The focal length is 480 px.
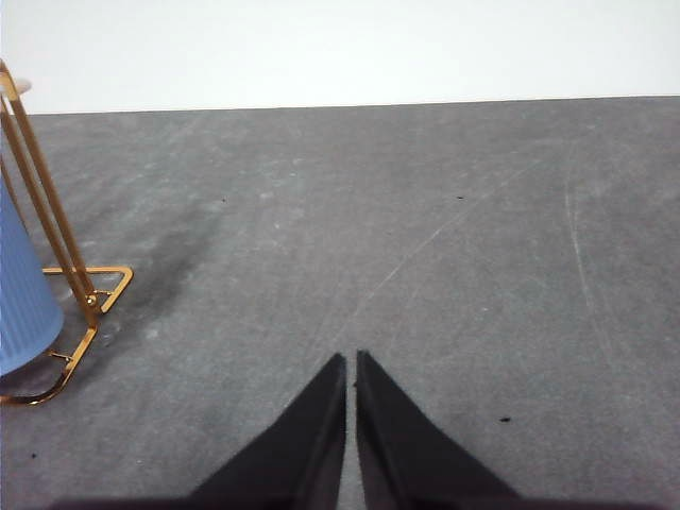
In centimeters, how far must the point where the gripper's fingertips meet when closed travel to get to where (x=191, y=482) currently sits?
14.5

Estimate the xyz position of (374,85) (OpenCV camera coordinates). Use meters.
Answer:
(0.036, -0.234, 0.669)

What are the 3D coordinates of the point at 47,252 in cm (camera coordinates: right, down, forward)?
(-24.7, -0.1, 39.4)

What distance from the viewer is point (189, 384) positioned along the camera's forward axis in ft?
0.893

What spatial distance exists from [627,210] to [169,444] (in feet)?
1.272

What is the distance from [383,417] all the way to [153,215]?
40.4 cm

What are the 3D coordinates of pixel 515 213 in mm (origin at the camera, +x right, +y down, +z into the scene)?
(144, -35, 412)

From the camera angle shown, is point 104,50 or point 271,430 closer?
point 271,430

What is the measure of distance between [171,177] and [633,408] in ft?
1.483

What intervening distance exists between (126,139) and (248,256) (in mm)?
342

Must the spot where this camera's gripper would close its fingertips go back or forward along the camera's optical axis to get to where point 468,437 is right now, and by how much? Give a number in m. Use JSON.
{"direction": "forward", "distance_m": 0.112}

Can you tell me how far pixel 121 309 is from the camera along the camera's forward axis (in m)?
0.330

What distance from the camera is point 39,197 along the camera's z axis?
0.265 m

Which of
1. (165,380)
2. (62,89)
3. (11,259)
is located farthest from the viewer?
(62,89)

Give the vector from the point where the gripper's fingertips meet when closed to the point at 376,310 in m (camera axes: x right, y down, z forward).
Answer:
(0.018, 0.008, 0.193)

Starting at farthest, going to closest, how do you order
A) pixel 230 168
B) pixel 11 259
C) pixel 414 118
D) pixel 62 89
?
pixel 62 89 > pixel 414 118 > pixel 230 168 > pixel 11 259

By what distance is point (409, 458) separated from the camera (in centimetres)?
7.5

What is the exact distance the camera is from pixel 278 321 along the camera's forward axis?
1.027 feet

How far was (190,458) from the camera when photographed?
233 millimetres

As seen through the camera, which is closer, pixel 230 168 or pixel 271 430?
pixel 271 430

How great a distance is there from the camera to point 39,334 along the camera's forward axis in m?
0.253

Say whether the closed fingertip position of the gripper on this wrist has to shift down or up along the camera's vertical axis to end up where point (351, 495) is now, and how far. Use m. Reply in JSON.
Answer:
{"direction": "down", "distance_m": 0.078}

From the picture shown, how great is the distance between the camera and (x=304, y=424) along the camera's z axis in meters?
0.086

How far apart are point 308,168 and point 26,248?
0.988 ft

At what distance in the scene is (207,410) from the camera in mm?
256

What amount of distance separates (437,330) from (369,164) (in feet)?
0.861

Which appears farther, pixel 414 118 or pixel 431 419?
pixel 414 118
